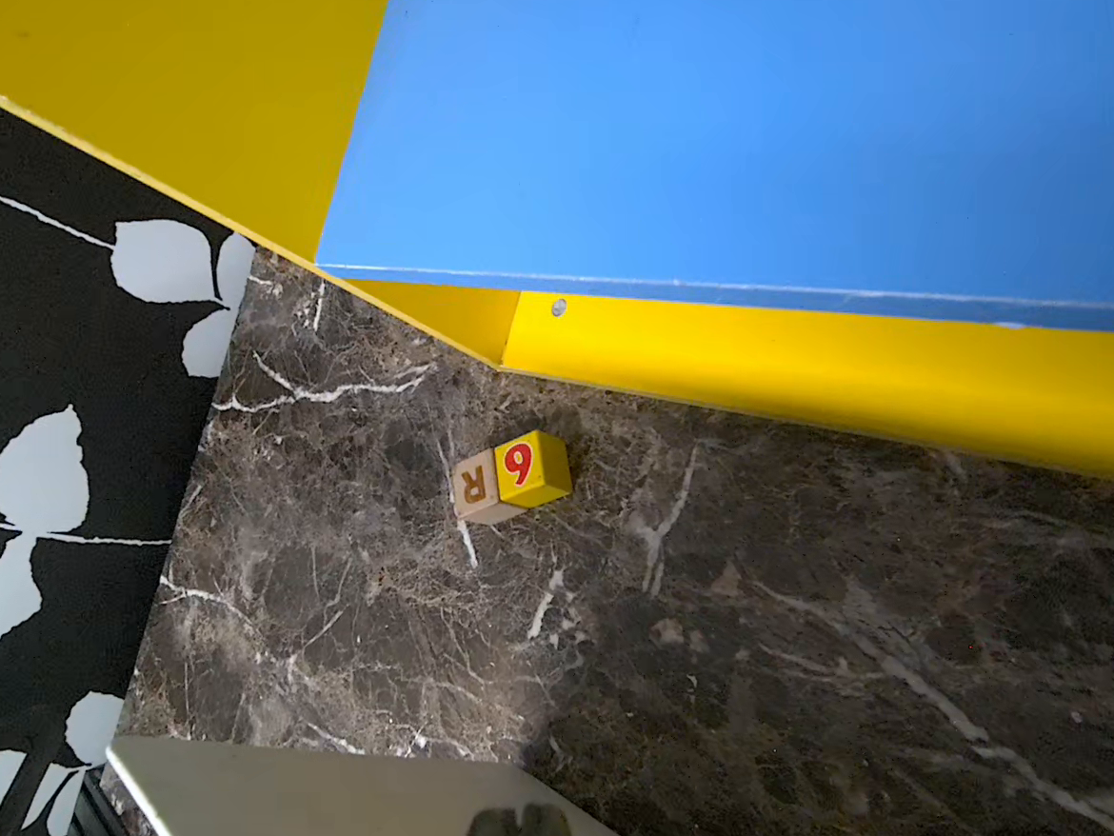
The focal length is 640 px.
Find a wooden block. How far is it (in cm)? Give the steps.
Pixel: (533, 460)
Edge pixels: (497, 475), (568, 463)
Size in pixels = √((568 − 497)² + (475 − 463)²) = 72 px
Actual size ≈ 3.8 cm
Depth = focal length × actual size / size in pixels = 640 × 3.8 / 72 = 33.8 cm
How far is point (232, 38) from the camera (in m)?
0.24
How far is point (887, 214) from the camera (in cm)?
14.5
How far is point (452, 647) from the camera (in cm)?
38.0
